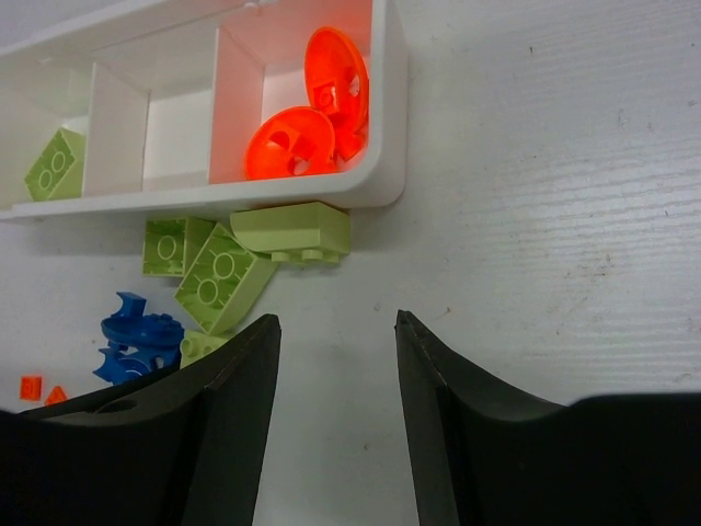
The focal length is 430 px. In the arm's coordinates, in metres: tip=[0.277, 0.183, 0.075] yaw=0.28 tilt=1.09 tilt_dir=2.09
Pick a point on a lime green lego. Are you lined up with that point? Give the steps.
Lime green lego: at (173, 241)
Where the gripper would land if lowered straight down: (393, 325)
Gap right in the image ≈ -0.113 m
Gap up in the image ≈ 0.046 m
Image right, in the arm's axes = (cos(yaw), sin(yaw)) = (cos(0.28), sin(0.28)) = (0.961, 0.276)
Image up, in the arm's axes = (-sin(yaw), cos(yaw)) = (-0.276, 0.961)
Move = gap right * image right + gap up * image up = -0.113 * (0.961, 0.276) + 0.046 * (-0.276, 0.961) = (-0.121, 0.013) m
New position = tip + move = (0.277, 0.183) + (-0.121, 0.013) = (0.156, 0.196) m
Distance to move = sqrt((-0.121)^2 + 0.013^2) = 0.122 m
Lined up (within 0.02 m)? 0.122 >= 0.02, so no
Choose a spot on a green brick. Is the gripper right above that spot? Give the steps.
Green brick: at (227, 276)
Where the gripper would land if lowered straight down: (393, 325)
Gap right in the image ≈ -0.078 m
Gap up in the image ≈ 0.026 m
Image right, in the arm's axes = (cos(yaw), sin(yaw)) = (cos(0.28), sin(0.28)) = (0.961, 0.276)
Image up, in the arm's axes = (-sin(yaw), cos(yaw)) = (-0.276, 0.961)
Move = gap right * image right + gap up * image up = -0.078 * (0.961, 0.276) + 0.026 * (-0.276, 0.961) = (-0.082, 0.003) m
New position = tip + move = (0.277, 0.183) + (-0.082, 0.003) = (0.195, 0.186) m
Distance to move = sqrt((-0.082)^2 + 0.003^2) = 0.082 m
Lined up (within 0.02 m)? 0.082 >= 0.02, so no
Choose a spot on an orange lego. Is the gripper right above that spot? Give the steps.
Orange lego: at (336, 79)
Where the gripper would land if lowered straight down: (393, 325)
Gap right in the image ≈ -0.015 m
Gap up in the image ≈ 0.112 m
Image right, in the arm's axes = (cos(yaw), sin(yaw)) = (cos(0.28), sin(0.28)) = (0.961, 0.276)
Image up, in the arm's axes = (-sin(yaw), cos(yaw)) = (-0.276, 0.961)
Move = gap right * image right + gap up * image up = -0.015 * (0.961, 0.276) + 0.112 * (-0.276, 0.961) = (-0.045, 0.103) m
New position = tip + move = (0.277, 0.183) + (-0.045, 0.103) = (0.232, 0.286) m
Distance to move = sqrt((-0.045)^2 + 0.103^2) = 0.112 m
Lined up (within 0.02 m)? 0.112 >= 0.02, so no
